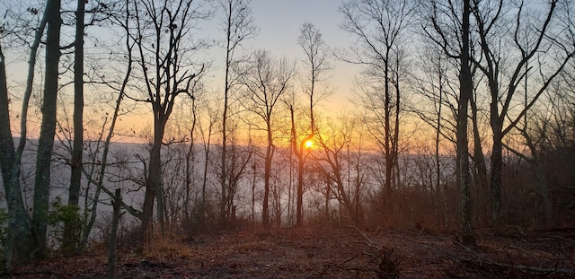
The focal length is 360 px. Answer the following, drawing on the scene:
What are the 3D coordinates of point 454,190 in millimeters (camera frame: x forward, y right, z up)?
(25875, 11961, -3675)

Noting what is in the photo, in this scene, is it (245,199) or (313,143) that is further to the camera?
(245,199)

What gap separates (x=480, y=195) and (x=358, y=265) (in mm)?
13938

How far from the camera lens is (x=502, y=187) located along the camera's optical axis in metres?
22.3

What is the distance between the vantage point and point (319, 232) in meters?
13.7

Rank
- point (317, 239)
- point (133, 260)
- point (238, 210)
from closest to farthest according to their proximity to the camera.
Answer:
point (133, 260), point (317, 239), point (238, 210)

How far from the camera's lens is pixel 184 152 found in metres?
29.7

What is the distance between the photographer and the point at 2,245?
7.98 m

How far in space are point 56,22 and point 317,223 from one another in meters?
15.2

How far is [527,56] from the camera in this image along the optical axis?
43.5 ft

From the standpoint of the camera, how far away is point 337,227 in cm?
1511

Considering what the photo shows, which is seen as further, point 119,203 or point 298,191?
point 298,191

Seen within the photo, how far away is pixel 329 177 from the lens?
69.4 ft

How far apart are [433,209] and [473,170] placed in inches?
150

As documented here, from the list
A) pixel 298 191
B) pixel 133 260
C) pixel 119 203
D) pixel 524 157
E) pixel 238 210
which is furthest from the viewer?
pixel 238 210

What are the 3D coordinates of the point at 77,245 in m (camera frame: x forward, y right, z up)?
(9.64, -5.61, -2.83)

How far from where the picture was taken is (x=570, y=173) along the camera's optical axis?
19.7 metres

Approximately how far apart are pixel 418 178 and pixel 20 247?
2501 centimetres

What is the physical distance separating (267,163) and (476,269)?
15.7 m

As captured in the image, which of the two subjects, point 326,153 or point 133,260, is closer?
point 133,260

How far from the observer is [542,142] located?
23.0 meters

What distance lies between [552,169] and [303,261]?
2043 centimetres

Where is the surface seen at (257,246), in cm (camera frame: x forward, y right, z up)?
(1049, -88, -311)
